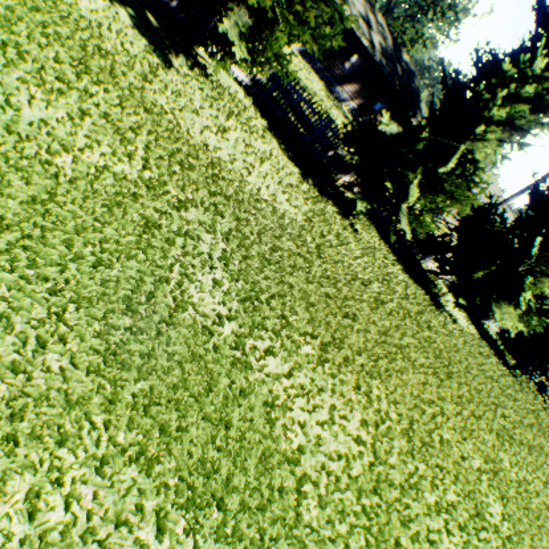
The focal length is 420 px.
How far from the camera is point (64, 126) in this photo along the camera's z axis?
16.4ft

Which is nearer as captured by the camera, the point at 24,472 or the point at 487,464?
the point at 24,472

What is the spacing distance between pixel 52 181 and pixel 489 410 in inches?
586

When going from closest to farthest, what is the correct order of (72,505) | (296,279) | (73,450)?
(72,505), (73,450), (296,279)

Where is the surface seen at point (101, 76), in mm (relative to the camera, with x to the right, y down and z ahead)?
(-2801, -3206, 6488)

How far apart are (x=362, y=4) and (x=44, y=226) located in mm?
39375

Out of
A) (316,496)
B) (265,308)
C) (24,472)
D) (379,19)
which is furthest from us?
(379,19)

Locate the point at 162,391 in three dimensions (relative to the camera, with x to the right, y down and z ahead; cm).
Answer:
(-109, 112, 397)

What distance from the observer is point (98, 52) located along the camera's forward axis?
684cm

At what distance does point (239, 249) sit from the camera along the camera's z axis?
701 cm

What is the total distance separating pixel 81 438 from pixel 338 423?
168 inches

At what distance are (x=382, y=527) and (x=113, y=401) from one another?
4246 mm

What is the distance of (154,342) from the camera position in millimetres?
4207

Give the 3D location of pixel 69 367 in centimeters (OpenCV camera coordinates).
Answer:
(-169, 77, 331)

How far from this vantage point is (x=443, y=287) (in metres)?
23.6

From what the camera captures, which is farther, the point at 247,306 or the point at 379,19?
the point at 379,19

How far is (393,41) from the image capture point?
129 ft

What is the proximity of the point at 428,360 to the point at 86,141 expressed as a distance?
10.6 meters

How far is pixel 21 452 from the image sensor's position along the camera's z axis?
2.68 m

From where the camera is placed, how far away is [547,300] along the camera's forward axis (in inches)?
687

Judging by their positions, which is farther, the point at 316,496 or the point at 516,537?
the point at 516,537

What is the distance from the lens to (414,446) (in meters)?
8.38

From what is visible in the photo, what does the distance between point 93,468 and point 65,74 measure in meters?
5.23
